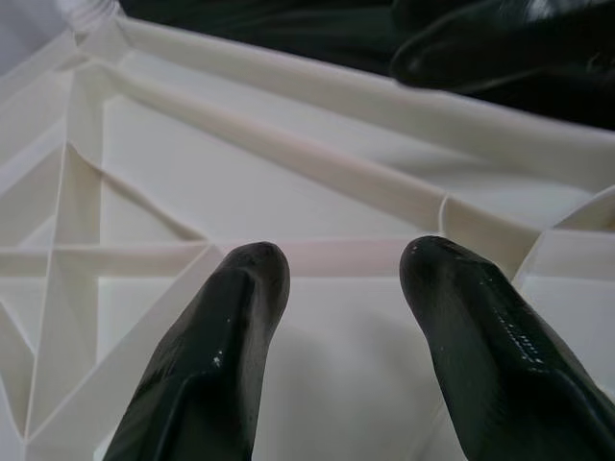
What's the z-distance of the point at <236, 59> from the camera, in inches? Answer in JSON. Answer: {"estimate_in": 10.2}
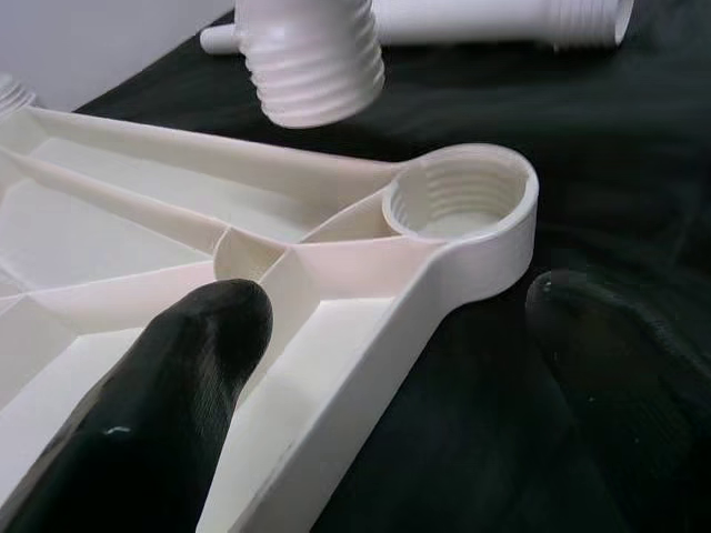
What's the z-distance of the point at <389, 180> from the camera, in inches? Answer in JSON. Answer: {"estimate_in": 7.4}
